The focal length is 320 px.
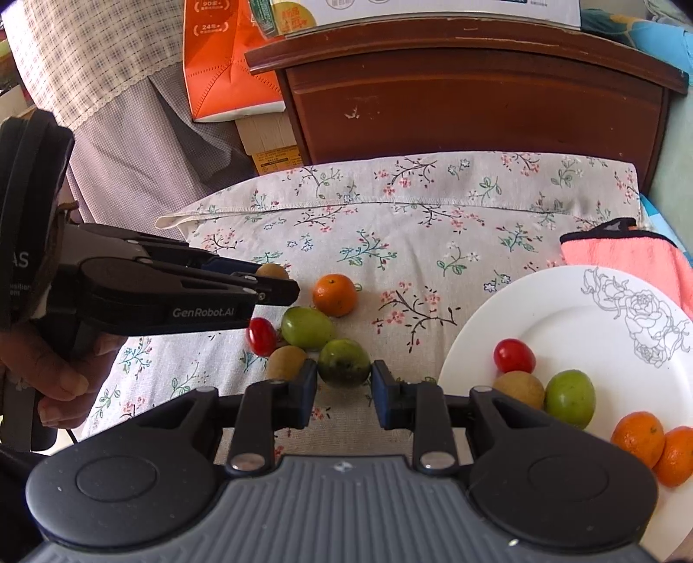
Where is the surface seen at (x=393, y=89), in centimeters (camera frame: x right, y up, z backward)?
(5.2, 20.0, -27.3)

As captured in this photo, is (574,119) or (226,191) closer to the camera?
(574,119)

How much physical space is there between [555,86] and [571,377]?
28.0 cm

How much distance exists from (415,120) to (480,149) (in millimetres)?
76

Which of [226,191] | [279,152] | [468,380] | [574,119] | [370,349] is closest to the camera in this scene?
[468,380]

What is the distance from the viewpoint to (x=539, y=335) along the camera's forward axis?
0.17 metres

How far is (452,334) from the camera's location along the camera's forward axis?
7.71 inches

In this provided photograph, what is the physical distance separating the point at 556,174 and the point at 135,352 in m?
0.44

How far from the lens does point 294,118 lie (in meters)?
0.33

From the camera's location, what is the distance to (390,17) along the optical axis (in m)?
0.25

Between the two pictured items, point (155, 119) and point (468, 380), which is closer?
point (468, 380)

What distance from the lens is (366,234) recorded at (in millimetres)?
284

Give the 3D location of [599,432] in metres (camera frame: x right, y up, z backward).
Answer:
(0.141, -0.077, -0.122)

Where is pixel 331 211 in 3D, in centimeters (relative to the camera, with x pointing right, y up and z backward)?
(-1.0, 8.2, -32.5)

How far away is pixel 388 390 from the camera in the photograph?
10.2cm

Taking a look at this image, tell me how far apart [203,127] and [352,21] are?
0.961 ft

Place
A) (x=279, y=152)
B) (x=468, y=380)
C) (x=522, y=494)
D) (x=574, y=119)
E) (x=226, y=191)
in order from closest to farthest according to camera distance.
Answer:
(x=522, y=494)
(x=468, y=380)
(x=574, y=119)
(x=226, y=191)
(x=279, y=152)

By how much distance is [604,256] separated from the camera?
18.4cm

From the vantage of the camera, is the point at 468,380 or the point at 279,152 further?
the point at 279,152

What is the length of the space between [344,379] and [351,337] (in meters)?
0.07

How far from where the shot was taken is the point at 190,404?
0.258 feet

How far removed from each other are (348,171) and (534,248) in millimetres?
195

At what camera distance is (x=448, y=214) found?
0.929 ft
